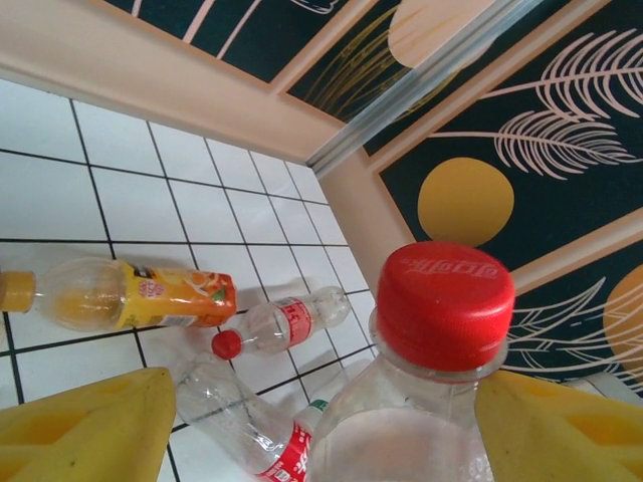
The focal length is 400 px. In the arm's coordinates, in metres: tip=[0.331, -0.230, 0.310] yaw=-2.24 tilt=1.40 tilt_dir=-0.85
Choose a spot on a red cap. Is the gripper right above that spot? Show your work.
Red cap: pixel (445, 301)
Going straight down, the gripper lands at: (325, 387)
Gap right in the picture ≈ -0.002 m
Gap up in the picture ≈ 0.005 m
Picture right, in the arm's axes = (cos(yaw), sin(yaw)) = (cos(-2.24), sin(-2.24)) = (-0.620, -0.784)
Picture up, in the arm's axes = (-sin(yaw), cos(yaw)) = (0.784, -0.620)
Move = gap right · picture right + gap up · picture up = -0.002 · (-0.620, -0.784) + 0.005 · (0.784, -0.620) = (0.005, -0.002) m
Goal = tip + move = (0.331, -0.230) + (0.005, -0.002) = (0.336, -0.232) m
Length of the move = √(0.005² + (-0.002)²) = 0.005 m
Lined up (within 0.02 m)? 0.005 < 0.02, so yes
